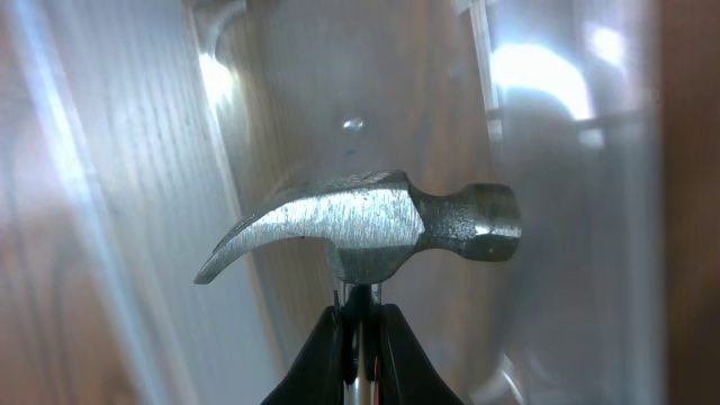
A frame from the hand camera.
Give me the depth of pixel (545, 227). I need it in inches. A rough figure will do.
Estimated at 9 in.
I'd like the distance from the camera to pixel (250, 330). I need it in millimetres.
239 mm from the camera.
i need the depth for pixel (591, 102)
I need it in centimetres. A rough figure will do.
Its depth is about 21 cm.
